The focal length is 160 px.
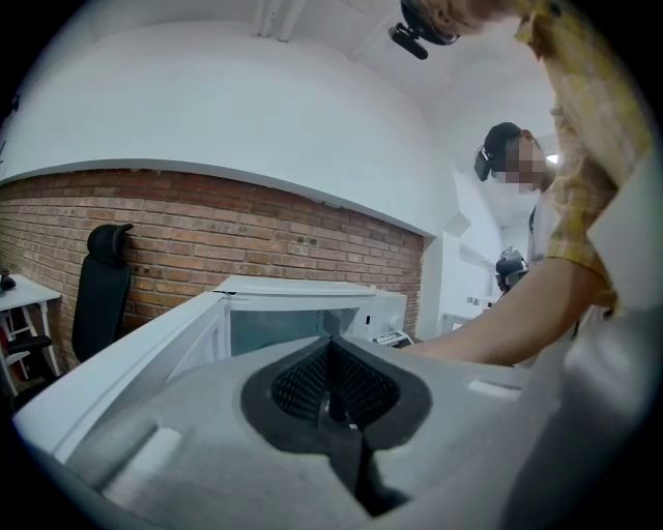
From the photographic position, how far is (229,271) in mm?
649

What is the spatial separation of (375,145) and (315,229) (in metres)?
0.717

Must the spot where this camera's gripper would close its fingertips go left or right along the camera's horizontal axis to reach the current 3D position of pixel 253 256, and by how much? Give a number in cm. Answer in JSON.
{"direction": "left", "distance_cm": 37.8}

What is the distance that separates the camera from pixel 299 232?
0.806 metres

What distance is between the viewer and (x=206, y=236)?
598 mm

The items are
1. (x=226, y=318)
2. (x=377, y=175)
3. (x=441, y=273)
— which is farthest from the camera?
(x=441, y=273)

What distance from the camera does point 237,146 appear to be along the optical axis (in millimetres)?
524

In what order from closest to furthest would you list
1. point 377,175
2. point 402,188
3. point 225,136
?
point 225,136, point 377,175, point 402,188

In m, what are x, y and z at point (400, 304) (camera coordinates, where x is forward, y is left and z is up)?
(0.401, -0.189, -0.112)

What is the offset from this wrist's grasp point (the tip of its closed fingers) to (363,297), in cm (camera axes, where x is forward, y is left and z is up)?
(26.7, -7.1, -3.0)

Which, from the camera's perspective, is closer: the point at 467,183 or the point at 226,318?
the point at 226,318

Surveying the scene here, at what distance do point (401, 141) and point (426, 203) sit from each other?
0.554 m

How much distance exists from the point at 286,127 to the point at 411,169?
3.170 ft

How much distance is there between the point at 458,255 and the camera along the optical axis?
1.306 meters

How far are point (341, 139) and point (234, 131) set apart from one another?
566 millimetres

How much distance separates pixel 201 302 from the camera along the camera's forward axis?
0.159 metres

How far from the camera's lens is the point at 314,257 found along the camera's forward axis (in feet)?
2.766

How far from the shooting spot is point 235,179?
1.999ft

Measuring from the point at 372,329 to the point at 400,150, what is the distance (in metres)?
1.295

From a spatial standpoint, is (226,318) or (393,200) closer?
(226,318)

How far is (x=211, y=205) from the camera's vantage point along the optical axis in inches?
23.70

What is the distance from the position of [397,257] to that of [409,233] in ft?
0.890

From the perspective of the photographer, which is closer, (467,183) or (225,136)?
(225,136)

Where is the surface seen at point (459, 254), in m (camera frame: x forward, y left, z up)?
(1.321, -1.294, 0.100)

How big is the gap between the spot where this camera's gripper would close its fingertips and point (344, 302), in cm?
24.5

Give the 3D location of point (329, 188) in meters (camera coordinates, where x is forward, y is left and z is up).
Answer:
(0.733, 0.006, 0.374)

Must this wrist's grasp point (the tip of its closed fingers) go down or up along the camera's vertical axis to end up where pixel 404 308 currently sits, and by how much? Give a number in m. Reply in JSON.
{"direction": "down", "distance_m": 0.072}
